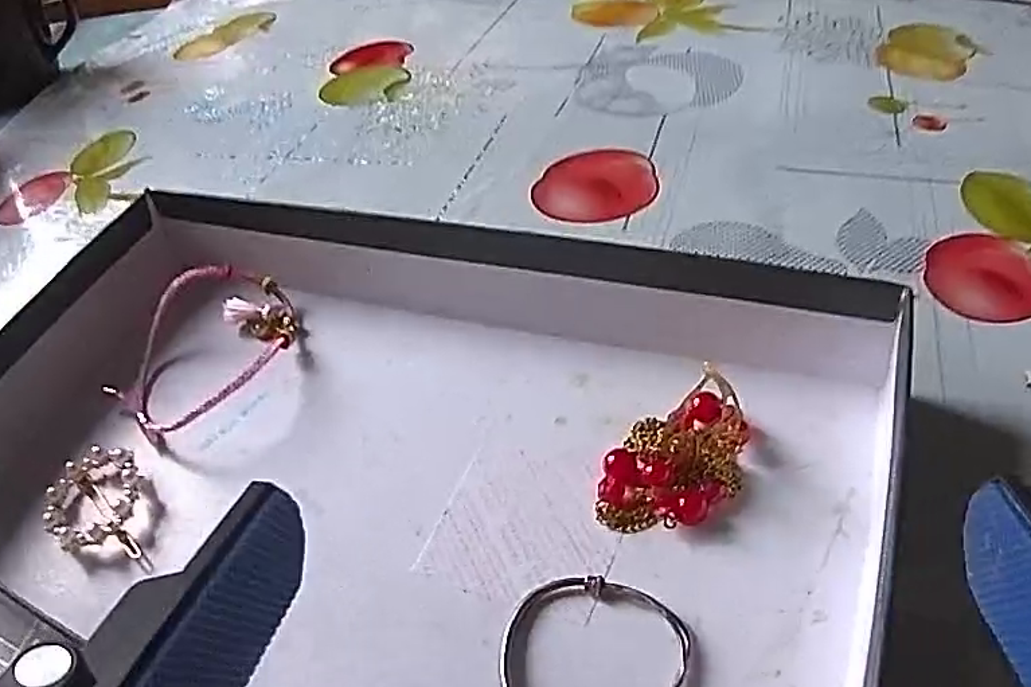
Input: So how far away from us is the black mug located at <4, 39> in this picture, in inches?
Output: It's roughly 18.9 in from the lens.
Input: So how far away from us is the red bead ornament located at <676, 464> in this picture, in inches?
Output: It's roughly 8.6 in from the lens.
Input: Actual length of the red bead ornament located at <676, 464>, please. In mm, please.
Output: About 50 mm, I think.
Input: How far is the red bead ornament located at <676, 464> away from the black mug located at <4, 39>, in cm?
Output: ~59.3 cm
